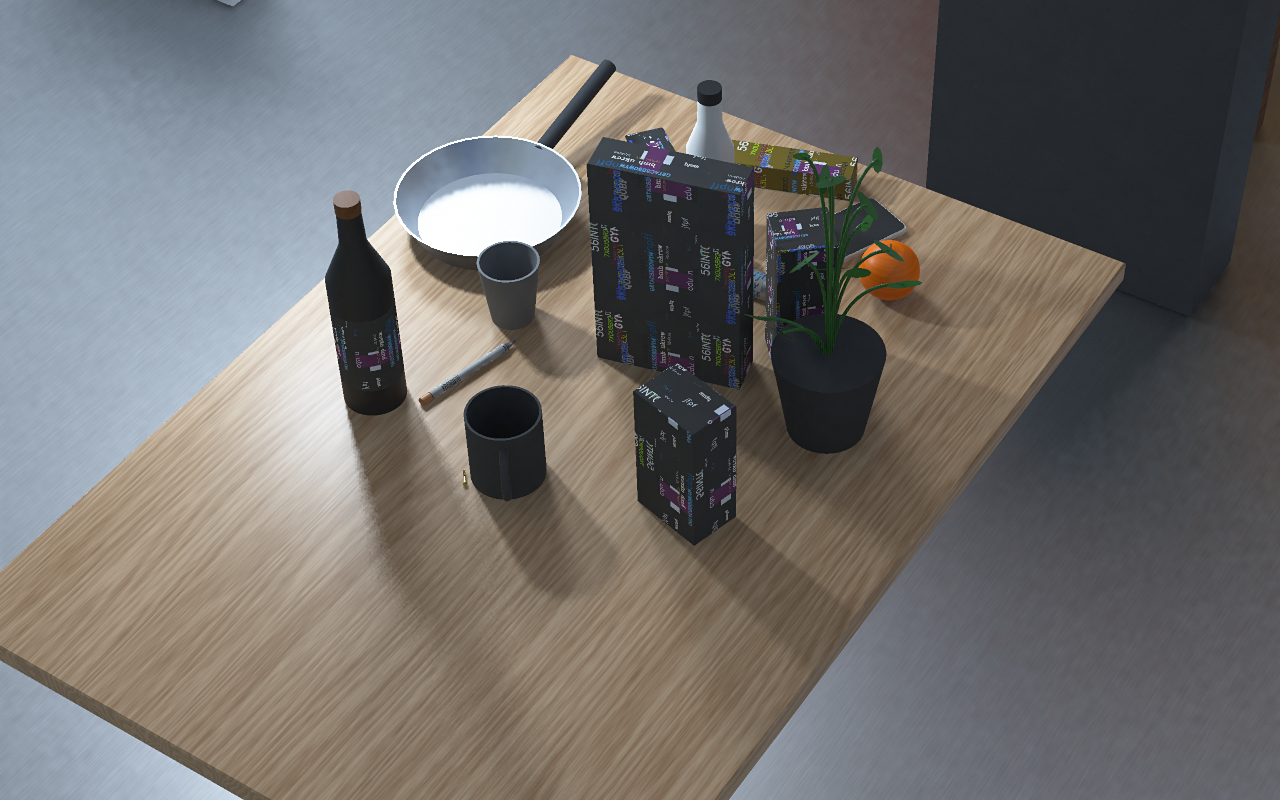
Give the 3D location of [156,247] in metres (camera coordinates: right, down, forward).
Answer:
(-0.896, -0.283, 4.376)

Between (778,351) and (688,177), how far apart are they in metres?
0.23

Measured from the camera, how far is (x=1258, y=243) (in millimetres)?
4297

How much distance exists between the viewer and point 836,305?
2.62 metres

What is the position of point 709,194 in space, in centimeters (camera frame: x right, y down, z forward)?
(7.7, -22.7, 261.2)

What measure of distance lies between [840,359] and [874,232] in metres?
0.37

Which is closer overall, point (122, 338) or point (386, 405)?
point (386, 405)

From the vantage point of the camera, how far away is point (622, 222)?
2.69 m

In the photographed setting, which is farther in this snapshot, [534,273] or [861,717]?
[861,717]

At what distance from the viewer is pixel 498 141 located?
3.10m

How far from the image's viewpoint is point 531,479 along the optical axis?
268.5 centimetres

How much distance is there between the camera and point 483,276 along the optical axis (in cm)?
283.6

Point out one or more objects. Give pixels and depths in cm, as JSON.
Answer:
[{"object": "pen", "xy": [465, 373], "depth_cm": 282.9}, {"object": "mug", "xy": [505, 442], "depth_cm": 262.7}]

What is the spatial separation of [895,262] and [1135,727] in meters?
1.03

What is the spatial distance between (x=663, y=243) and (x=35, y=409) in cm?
176.6

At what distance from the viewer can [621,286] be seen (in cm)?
275.8

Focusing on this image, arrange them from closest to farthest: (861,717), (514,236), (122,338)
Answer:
(514,236), (861,717), (122,338)

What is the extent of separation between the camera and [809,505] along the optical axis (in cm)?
267.3
